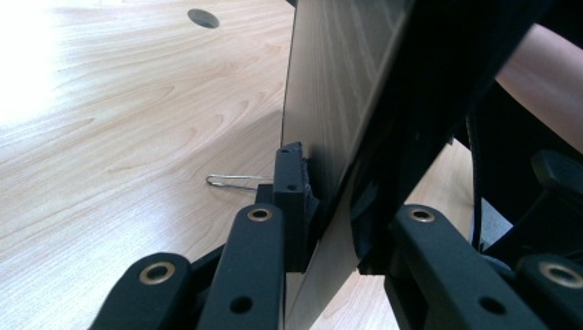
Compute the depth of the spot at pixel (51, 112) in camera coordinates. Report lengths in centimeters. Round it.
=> 27 cm
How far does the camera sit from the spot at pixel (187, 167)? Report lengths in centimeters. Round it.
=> 30 cm
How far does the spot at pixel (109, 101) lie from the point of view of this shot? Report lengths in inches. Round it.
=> 12 in
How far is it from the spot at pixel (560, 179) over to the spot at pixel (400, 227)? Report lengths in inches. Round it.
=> 19 in
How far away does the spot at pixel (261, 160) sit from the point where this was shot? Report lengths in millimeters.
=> 342 mm
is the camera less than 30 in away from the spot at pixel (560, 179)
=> Yes
